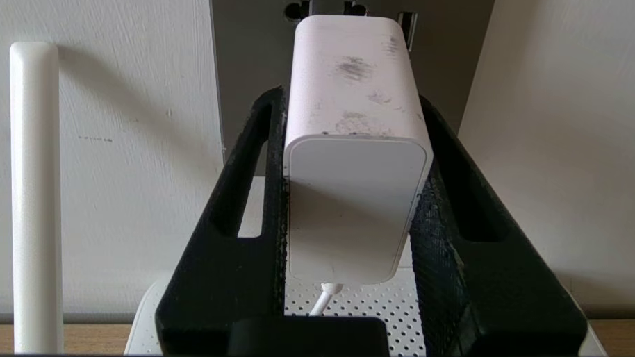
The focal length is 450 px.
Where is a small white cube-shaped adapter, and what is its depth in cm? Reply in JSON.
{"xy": [356, 138], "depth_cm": 9.2}
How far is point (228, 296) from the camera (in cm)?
7.0
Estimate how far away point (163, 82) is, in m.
0.16
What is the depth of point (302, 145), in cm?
9.3
